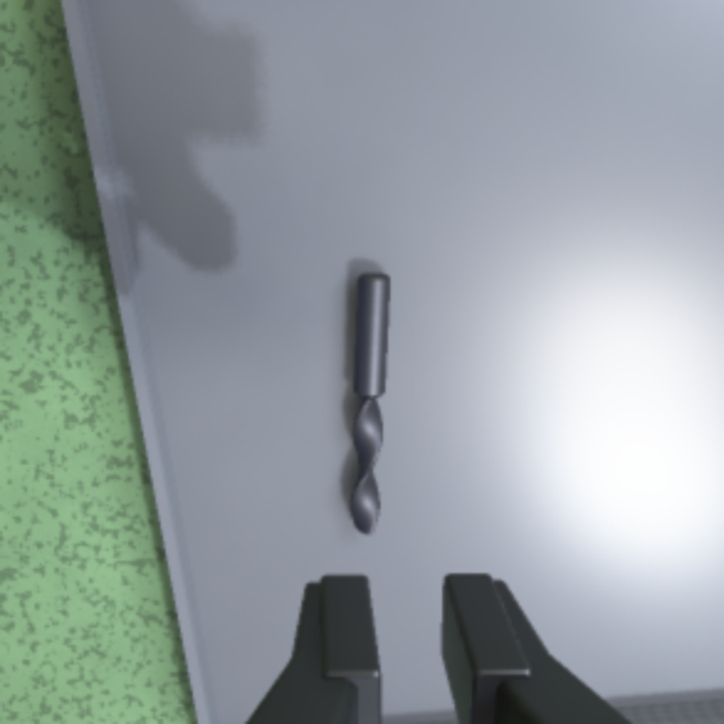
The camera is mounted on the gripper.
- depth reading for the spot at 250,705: 275 mm.
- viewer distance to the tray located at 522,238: 239 mm.
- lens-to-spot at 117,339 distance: 246 mm.
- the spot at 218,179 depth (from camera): 232 mm.
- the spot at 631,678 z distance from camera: 275 mm.
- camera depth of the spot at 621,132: 232 mm.
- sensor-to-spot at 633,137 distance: 232 mm.
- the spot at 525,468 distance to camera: 256 mm.
